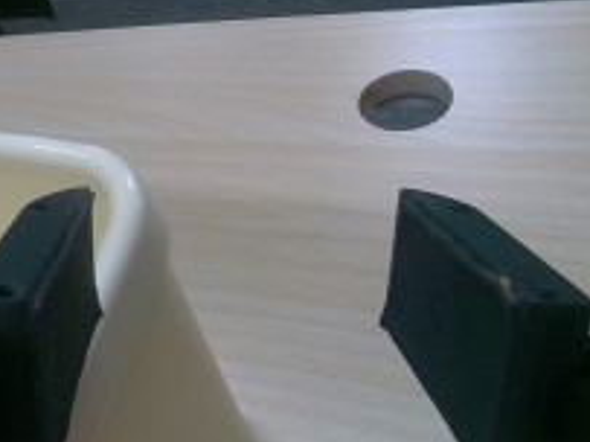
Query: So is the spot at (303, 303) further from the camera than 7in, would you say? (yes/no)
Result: yes
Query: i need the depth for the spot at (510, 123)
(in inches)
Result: about 13.3in
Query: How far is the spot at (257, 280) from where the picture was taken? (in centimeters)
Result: about 30.4cm
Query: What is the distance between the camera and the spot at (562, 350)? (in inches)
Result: about 3.0in
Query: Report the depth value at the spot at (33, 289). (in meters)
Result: about 0.070m
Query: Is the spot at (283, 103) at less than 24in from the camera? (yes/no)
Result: yes
